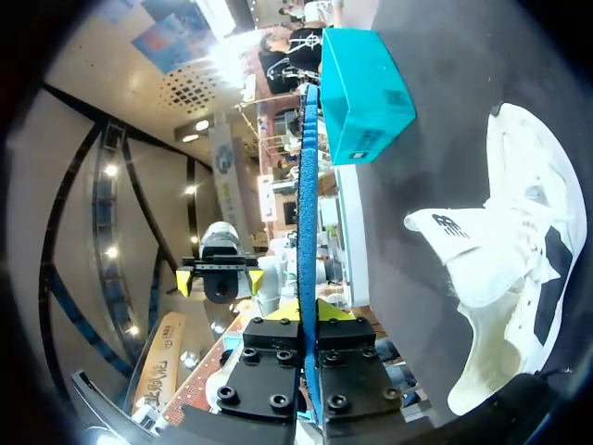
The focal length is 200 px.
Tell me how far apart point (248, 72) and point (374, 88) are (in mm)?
6584

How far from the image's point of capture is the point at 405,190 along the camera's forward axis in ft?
1.402

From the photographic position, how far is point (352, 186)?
1.321m

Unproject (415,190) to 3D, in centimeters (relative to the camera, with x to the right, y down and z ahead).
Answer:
(23.2, -8.2, 37.7)

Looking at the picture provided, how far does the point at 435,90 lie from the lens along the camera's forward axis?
210 millimetres

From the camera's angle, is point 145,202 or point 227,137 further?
point 227,137

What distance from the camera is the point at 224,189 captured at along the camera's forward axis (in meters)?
6.456

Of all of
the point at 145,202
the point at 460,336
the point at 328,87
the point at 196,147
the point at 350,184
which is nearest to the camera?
the point at 460,336

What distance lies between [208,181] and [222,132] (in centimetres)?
225.8

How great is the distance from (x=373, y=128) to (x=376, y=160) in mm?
238

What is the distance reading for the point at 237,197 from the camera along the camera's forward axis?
6.563m

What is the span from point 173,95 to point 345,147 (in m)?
7.509

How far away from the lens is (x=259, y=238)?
24.604ft

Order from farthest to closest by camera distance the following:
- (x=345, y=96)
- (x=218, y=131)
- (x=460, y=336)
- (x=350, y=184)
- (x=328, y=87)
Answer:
1. (x=218, y=131)
2. (x=350, y=184)
3. (x=345, y=96)
4. (x=328, y=87)
5. (x=460, y=336)

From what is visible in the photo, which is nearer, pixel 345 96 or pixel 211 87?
pixel 345 96

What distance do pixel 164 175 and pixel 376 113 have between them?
742.4 cm

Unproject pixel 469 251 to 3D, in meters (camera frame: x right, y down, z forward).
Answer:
(0.074, 0.011, 0.067)

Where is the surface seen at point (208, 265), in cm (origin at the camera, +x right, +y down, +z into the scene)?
(-16.3, 6.1, 28.3)

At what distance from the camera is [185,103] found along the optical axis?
4.668 meters

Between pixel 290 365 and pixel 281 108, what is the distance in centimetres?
672.2

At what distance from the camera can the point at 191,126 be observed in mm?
5411

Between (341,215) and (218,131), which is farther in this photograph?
(218,131)

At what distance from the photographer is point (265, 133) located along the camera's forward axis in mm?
5841
